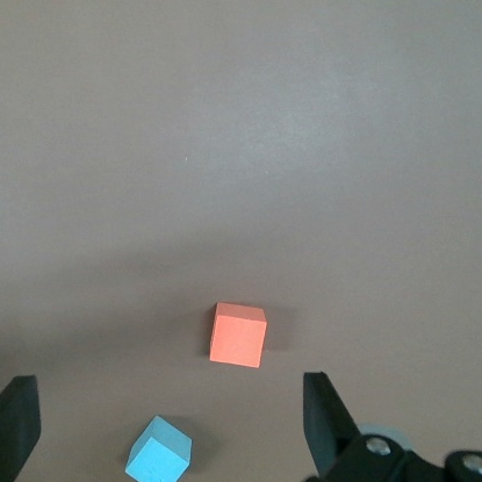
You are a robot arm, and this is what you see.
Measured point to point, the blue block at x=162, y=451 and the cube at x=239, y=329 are 18.7 centimetres apart.
